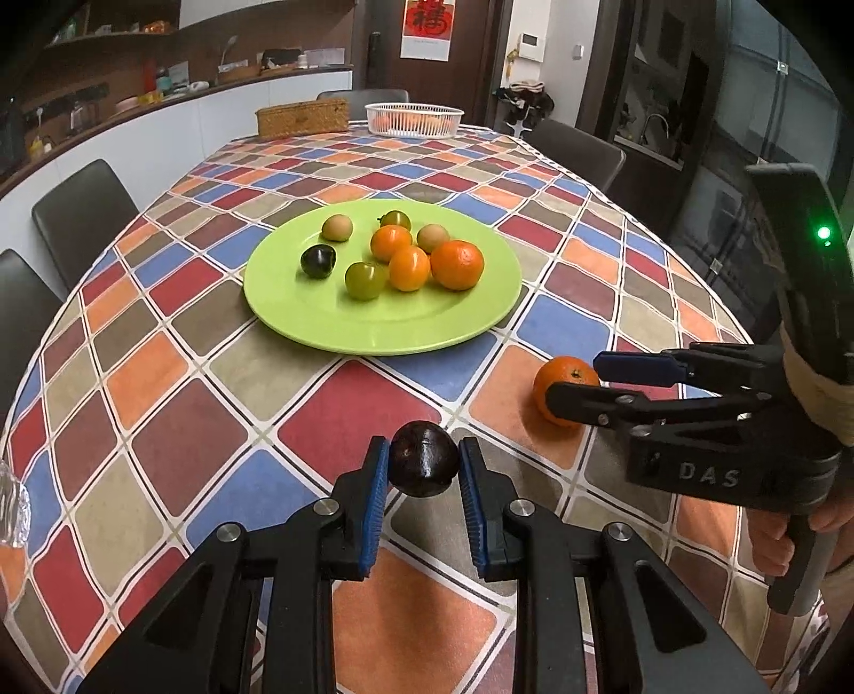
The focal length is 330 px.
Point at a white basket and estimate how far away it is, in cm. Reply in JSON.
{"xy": [428, 121], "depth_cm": 64.0}
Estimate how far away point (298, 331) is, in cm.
18.4
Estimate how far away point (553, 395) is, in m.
0.152
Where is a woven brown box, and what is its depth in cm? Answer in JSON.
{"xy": [330, 114], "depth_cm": 66.4}
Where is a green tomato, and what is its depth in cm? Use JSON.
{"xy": [363, 278], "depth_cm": 21.4}
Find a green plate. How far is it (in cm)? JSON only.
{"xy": [313, 312], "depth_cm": 20.9}
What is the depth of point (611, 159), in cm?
51.5
